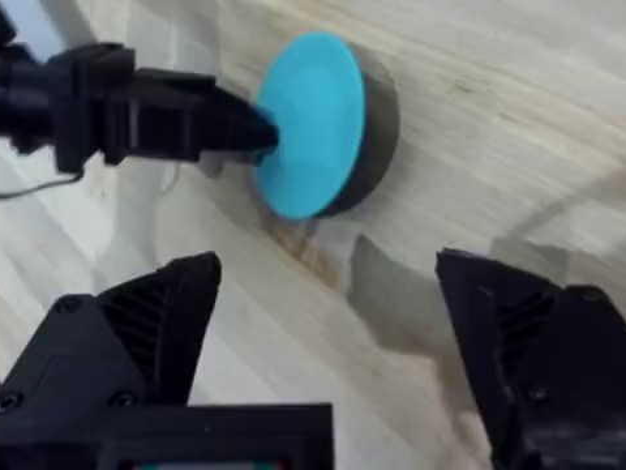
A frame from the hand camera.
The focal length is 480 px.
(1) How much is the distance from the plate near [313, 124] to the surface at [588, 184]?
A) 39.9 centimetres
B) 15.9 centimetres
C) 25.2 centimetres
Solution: B)
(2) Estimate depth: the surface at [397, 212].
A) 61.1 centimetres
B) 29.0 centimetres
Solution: B)
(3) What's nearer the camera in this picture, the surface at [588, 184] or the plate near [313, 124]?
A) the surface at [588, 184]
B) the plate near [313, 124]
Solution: A)
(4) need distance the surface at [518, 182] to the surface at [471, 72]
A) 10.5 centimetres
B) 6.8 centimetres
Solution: B)
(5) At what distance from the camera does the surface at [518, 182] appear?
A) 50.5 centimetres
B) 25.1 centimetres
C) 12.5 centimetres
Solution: B)
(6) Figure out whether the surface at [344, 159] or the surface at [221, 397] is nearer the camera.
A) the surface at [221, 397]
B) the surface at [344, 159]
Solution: B)
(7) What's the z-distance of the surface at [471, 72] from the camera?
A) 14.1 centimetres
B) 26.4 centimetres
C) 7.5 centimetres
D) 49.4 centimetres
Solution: B)
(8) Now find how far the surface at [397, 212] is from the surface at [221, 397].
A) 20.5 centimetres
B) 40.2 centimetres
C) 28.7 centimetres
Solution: A)
